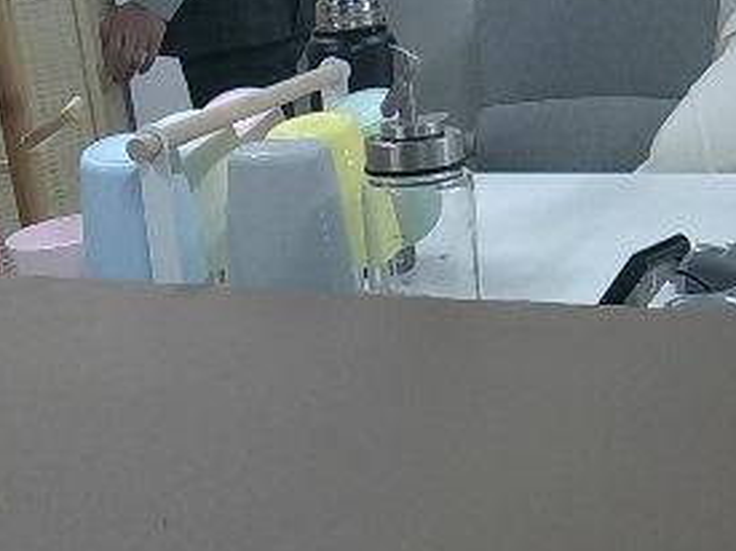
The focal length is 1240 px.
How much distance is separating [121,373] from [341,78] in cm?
37.7

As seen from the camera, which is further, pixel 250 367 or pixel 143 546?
pixel 250 367

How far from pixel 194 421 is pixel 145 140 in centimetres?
23.7

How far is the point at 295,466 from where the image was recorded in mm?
422

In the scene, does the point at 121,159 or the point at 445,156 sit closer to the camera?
the point at 445,156

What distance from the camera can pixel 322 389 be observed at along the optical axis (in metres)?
0.490

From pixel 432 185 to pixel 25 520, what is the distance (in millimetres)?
300

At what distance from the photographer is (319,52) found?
94.7 centimetres

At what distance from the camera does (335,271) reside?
0.673 meters

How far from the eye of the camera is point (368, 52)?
3.067 ft

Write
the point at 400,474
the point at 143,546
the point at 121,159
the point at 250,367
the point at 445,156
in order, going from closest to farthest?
the point at 143,546
the point at 400,474
the point at 250,367
the point at 445,156
the point at 121,159

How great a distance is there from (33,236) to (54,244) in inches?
1.19

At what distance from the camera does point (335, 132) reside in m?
0.719

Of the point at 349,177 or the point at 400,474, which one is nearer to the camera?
the point at 400,474

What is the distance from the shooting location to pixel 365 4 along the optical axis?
0.942 metres

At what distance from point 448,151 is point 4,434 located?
272 mm

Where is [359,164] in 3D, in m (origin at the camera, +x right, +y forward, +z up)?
(-0.005, 0.720, 0.063)

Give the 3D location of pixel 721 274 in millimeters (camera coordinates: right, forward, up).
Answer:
(238, 852, 0)

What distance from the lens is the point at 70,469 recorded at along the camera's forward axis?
1.432ft

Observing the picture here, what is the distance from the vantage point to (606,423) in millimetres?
434

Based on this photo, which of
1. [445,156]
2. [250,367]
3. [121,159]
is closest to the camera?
[250,367]

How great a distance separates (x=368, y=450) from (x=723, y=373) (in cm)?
14.0

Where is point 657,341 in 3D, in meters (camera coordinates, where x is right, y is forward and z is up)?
(0.116, 0.505, -0.027)
